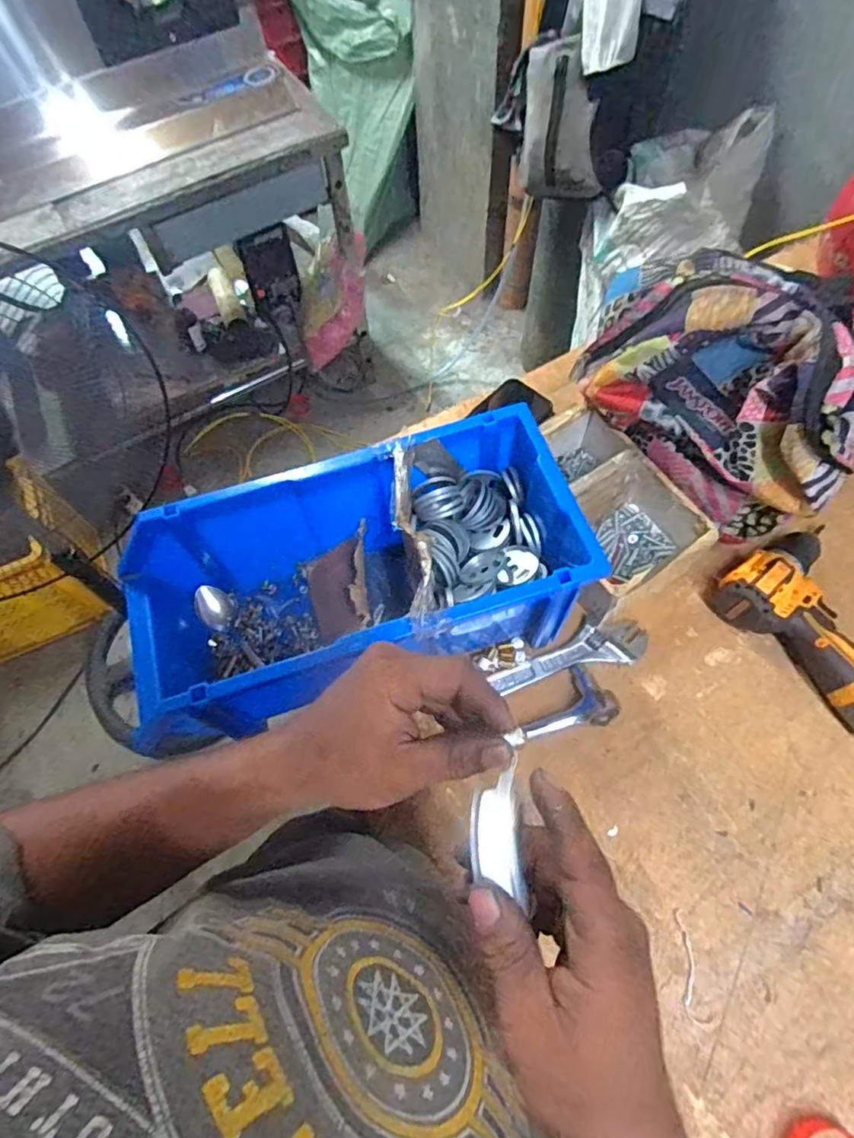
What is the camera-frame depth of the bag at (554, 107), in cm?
114.2
